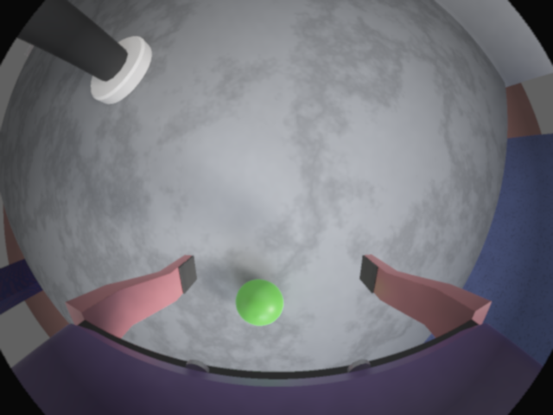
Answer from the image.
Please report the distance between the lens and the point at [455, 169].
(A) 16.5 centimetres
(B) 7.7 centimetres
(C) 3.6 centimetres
(A)

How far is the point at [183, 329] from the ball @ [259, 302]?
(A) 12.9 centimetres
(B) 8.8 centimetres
(A)

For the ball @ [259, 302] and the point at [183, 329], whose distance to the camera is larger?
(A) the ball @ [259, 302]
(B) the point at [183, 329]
(B)

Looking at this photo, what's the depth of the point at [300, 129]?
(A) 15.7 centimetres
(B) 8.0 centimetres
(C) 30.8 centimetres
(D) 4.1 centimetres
(A)

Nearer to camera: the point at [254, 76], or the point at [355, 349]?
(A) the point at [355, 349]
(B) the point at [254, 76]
(B)

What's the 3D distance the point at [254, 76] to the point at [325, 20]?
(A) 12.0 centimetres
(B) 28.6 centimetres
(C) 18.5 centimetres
(A)

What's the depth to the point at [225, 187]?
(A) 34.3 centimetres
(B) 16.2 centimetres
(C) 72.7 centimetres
(B)

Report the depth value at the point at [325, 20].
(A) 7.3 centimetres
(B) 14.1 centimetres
(B)

